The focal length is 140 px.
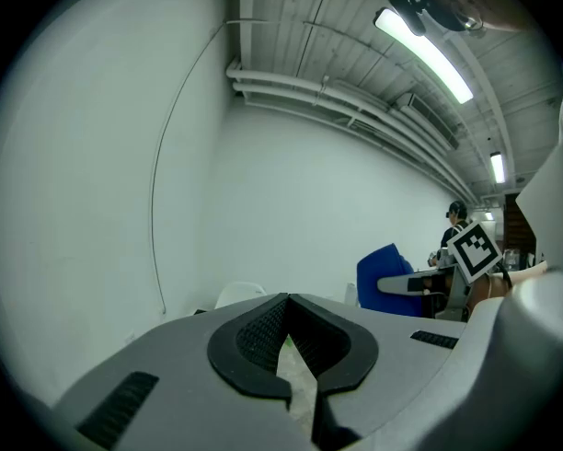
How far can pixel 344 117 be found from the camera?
1.542 metres

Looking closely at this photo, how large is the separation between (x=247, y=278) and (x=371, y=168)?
2.233 metres

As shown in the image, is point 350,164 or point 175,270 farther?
point 350,164

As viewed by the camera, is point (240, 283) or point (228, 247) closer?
point (240, 283)

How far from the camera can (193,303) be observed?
51.73 inches

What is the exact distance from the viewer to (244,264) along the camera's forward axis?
58.46 inches

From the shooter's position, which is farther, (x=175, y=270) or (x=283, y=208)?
(x=283, y=208)

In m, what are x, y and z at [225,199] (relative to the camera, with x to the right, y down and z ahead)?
(-0.616, -0.290, 1.469)

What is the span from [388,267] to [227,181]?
1605mm

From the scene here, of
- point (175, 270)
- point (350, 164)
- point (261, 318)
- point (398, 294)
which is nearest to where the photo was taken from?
point (261, 318)

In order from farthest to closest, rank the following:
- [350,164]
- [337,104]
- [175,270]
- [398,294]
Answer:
1. [350,164]
2. [337,104]
3. [175,270]
4. [398,294]

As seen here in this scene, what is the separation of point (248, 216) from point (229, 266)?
1.948 ft

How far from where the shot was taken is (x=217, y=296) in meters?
1.430

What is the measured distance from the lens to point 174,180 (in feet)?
2.890

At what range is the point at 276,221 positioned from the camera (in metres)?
1.545

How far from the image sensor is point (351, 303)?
3.954 ft

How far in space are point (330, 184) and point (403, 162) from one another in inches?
66.98

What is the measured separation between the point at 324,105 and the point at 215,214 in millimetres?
1819

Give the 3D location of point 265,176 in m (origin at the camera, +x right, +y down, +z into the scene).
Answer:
(-0.185, -0.565, 1.539)

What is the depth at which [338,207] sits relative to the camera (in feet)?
5.408

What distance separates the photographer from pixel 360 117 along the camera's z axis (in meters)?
1.376

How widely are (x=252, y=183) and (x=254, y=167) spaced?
0.191 metres

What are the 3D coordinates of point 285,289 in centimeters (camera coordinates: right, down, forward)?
(4.7, 75.2, 154.3)
